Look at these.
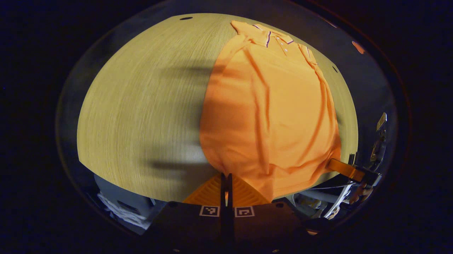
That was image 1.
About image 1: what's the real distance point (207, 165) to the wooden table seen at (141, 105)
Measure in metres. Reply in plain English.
Straight-line distance, point (207, 165) to the wooden table seen at (141, 105): 0.141 metres.
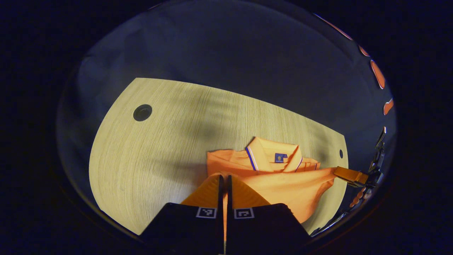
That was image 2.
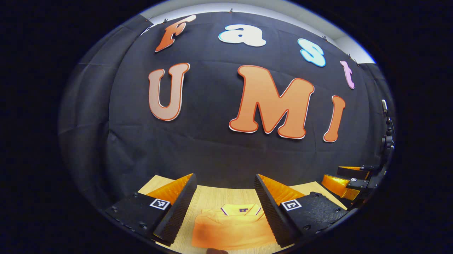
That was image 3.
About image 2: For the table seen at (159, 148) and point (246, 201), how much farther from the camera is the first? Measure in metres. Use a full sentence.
Compared with point (246, 201), the table seen at (159, 148) is farther from the lens by 0.161 metres.
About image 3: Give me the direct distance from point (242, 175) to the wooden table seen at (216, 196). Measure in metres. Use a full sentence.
From point (242, 175) to the wooden table seen at (216, 196) it is 0.155 metres.
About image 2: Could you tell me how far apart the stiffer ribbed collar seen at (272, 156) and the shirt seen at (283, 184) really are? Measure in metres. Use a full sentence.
distance from the stiffer ribbed collar seen at (272, 156) to the shirt seen at (283, 184) is roughly 0.094 metres
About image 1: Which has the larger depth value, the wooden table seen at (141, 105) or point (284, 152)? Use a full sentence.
Of the wooden table seen at (141, 105) and point (284, 152), the more distant from the viewpoint is point (284, 152).
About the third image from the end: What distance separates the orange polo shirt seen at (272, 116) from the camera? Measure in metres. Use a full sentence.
The orange polo shirt seen at (272, 116) lies at roughly 0.168 metres from the camera.
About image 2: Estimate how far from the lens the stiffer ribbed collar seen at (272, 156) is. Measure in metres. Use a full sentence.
The distance from the camera to the stiffer ribbed collar seen at (272, 156) comes out to 0.279 metres.
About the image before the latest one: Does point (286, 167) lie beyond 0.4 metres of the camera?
no
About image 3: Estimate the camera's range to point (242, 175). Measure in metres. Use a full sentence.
Point (242, 175) appears at a camera distance of 0.357 metres.
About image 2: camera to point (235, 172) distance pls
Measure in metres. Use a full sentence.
In camera coordinates, point (235, 172) has a depth of 0.241 metres.
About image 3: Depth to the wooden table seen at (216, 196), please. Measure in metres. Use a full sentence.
From the lens, the wooden table seen at (216, 196) is about 0.373 metres away.
